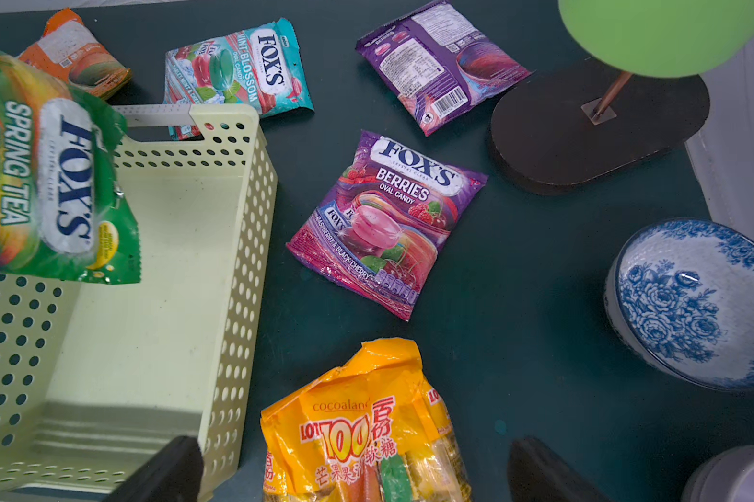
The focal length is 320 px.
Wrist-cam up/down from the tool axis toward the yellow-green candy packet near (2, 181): up
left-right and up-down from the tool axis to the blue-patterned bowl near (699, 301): 29 cm right; 5 cm down
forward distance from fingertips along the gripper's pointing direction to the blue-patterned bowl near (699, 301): 17 cm
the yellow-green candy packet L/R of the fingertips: left
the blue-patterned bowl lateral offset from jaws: 29 cm right
